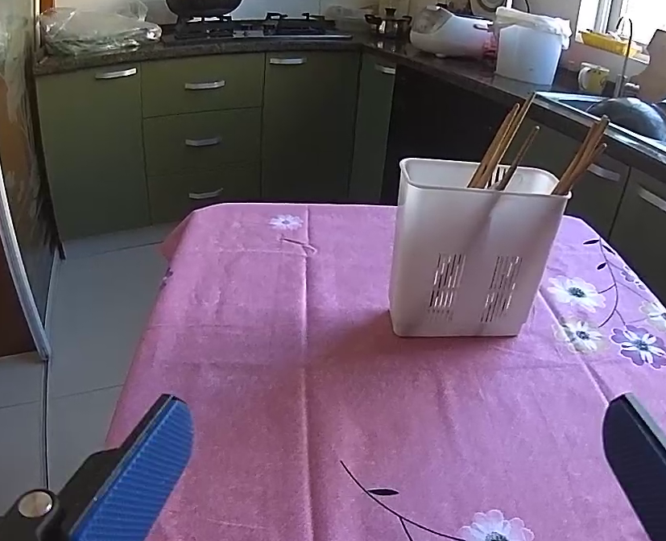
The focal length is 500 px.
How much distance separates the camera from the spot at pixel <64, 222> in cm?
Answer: 177.8 centimetres
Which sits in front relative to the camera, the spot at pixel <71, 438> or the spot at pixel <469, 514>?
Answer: the spot at pixel <469, 514>
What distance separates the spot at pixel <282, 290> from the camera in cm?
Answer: 52.4 centimetres
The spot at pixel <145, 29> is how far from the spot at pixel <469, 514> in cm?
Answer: 189.4 centimetres
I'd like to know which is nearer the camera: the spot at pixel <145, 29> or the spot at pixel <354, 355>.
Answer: the spot at pixel <354, 355>
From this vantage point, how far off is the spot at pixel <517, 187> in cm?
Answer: 43.5 centimetres
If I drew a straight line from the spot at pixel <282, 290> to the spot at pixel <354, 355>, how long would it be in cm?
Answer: 12.1 centimetres
